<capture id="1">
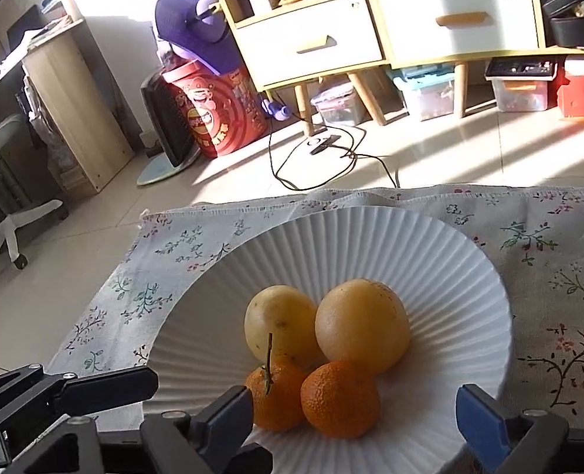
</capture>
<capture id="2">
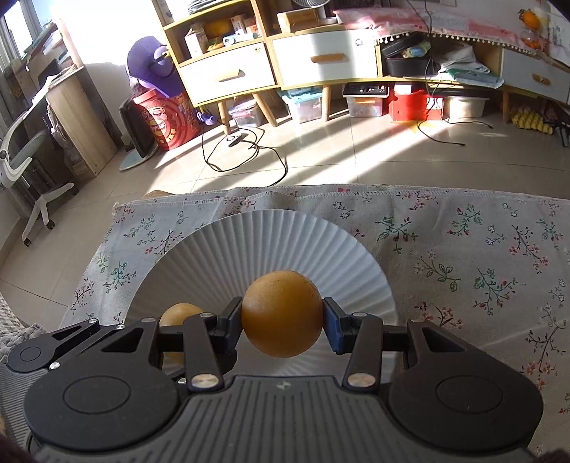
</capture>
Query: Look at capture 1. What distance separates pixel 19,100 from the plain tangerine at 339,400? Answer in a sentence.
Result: The real-world distance between pixel 19,100 and the plain tangerine at 339,400 is approximately 141.4 cm.
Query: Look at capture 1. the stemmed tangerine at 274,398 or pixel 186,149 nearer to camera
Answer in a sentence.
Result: Depth-wise, of the stemmed tangerine at 274,398 and pixel 186,149, the nearer is the stemmed tangerine at 274,398.
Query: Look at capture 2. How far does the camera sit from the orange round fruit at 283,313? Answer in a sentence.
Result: Along the camera's viewing axis, the orange round fruit at 283,313 is 10.1 cm out.
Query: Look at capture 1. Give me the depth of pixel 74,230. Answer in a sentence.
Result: Relative to the camera, pixel 74,230 sits at a depth of 117.5 cm.
